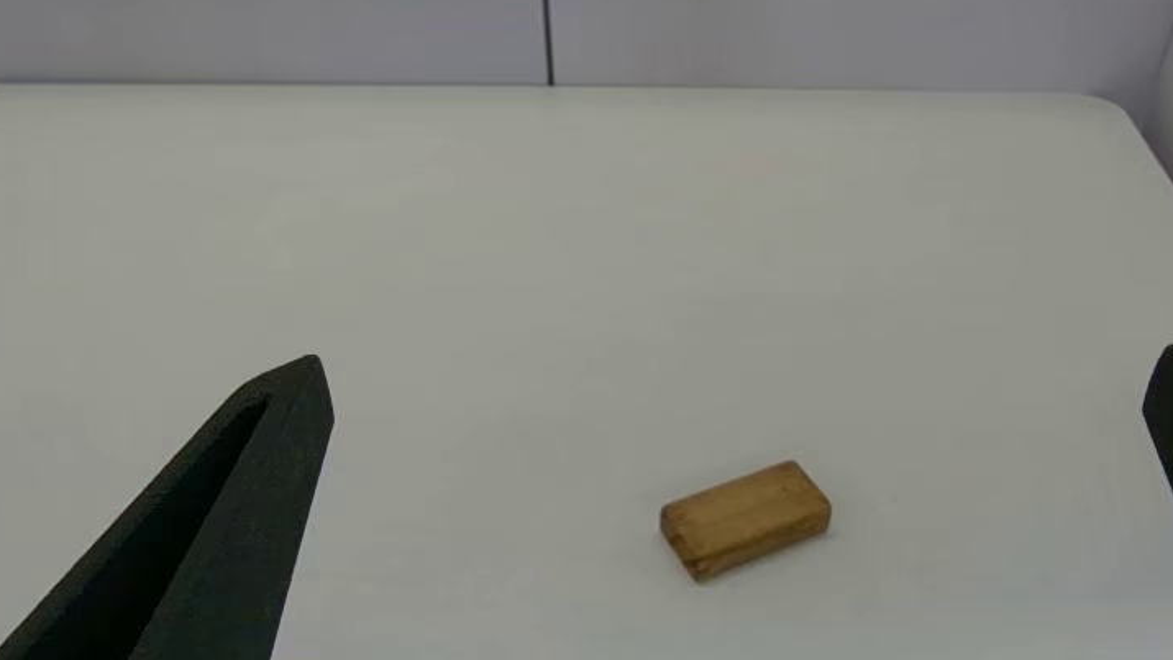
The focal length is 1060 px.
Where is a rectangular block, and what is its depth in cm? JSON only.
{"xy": [745, 516], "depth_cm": 40.2}
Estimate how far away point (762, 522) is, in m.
0.400
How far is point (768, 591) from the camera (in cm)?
39.6
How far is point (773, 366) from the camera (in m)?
0.498
